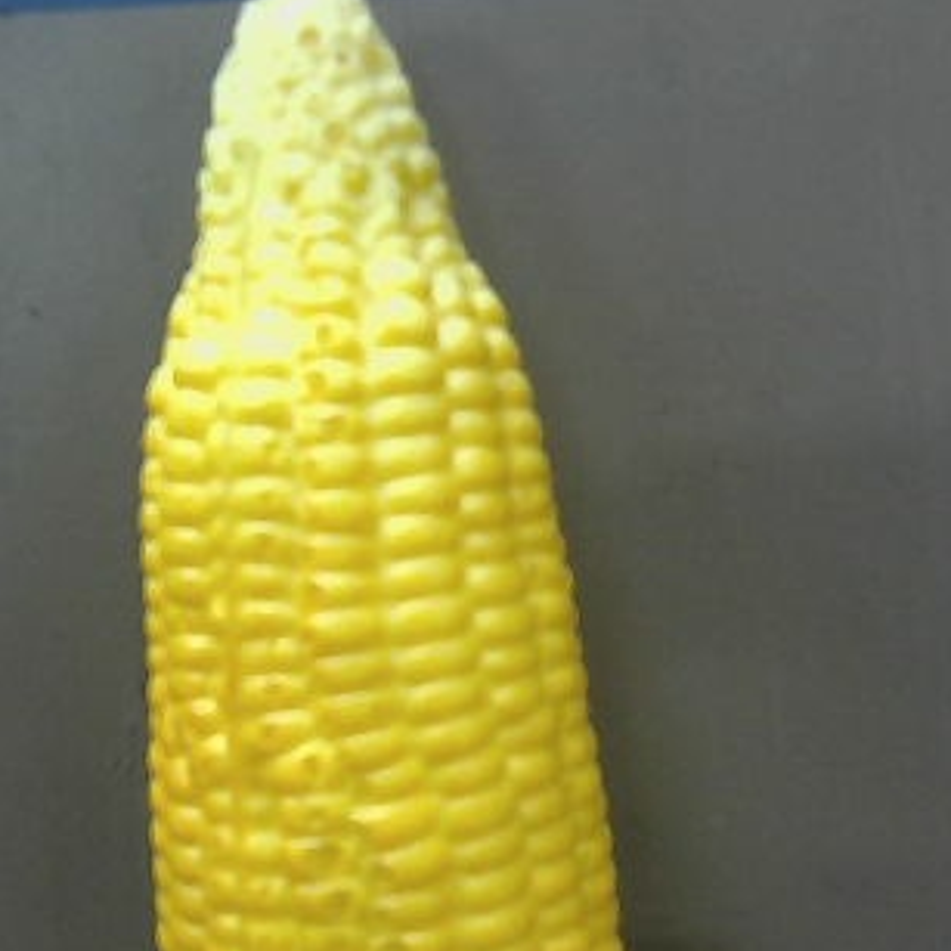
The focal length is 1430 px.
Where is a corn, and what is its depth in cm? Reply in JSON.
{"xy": [379, 788], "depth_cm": 13.2}
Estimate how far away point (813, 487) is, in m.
0.167
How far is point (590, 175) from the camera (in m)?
0.162
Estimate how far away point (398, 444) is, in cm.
13.3
